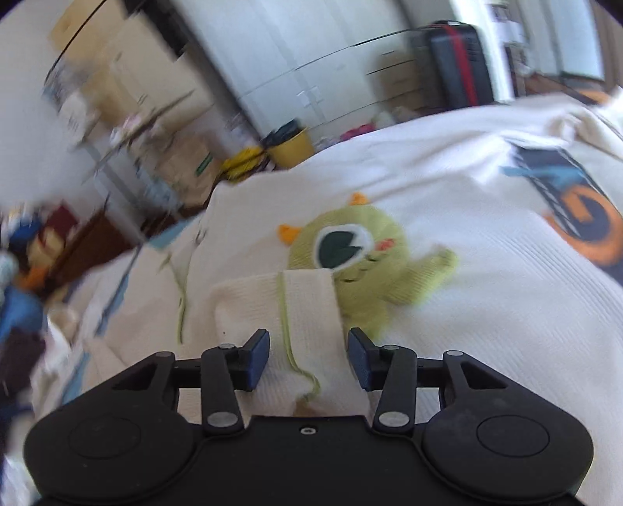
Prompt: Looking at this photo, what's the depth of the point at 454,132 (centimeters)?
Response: About 27cm.

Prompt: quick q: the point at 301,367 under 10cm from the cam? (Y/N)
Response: N

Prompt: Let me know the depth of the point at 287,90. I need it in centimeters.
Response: Depth: 139cm.

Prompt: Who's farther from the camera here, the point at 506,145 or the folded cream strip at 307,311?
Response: The point at 506,145.

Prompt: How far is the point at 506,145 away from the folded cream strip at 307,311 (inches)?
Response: Roughly 10in in a straight line.

